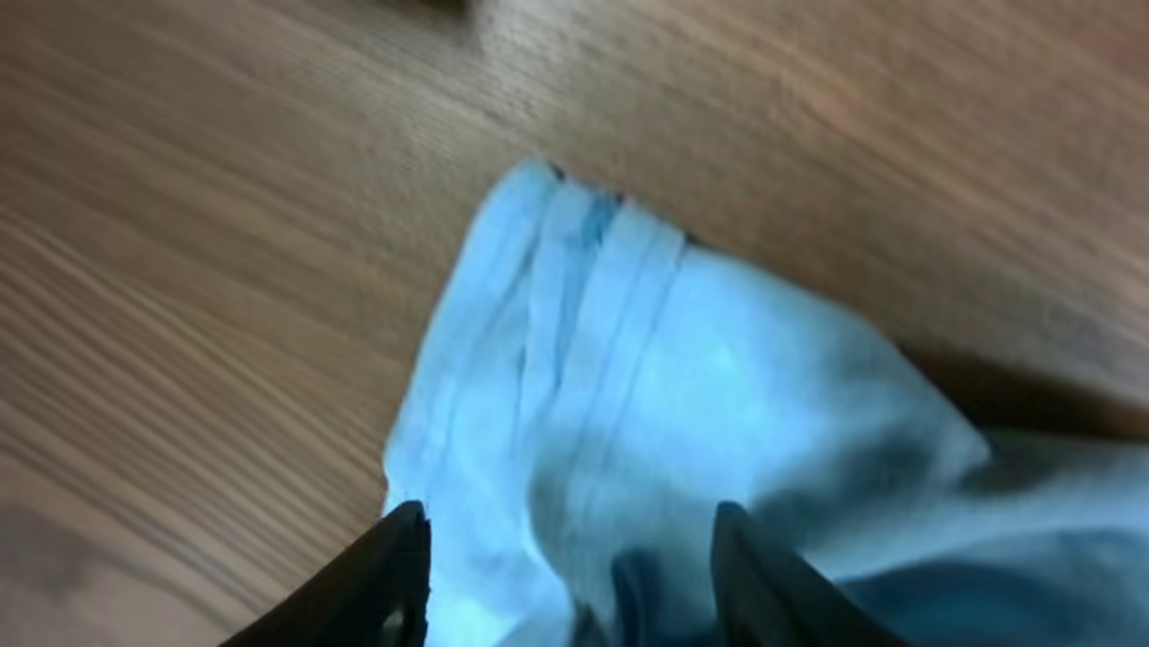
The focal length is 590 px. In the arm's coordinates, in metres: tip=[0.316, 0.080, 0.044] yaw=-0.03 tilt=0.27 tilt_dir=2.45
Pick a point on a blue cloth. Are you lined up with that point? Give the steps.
Blue cloth: pixel (643, 385)
Where the gripper would land: (610, 421)
Gap right in the image: about 0.008 m
Gap up in the image: about 0.009 m
Image right, in the arm's axes = (cos(yaw), sin(yaw)) = (cos(-0.03), sin(-0.03)) = (1.000, -0.030)
Image up, in the arm's axes = (-sin(yaw), cos(yaw)) = (0.030, 1.000)
Move = gap right * image right + gap up * image up = 0.008 * (1.000, -0.030) + 0.009 * (0.030, 1.000) = (0.008, 0.009) m
Target = tip + move = (0.316, 0.080) + (0.008, 0.009) = (0.324, 0.089) m
Length of the move = sqrt(0.008^2 + 0.009^2) = 0.012 m
Lined up (within 0.02 m)? 0.012 < 0.02, so yes
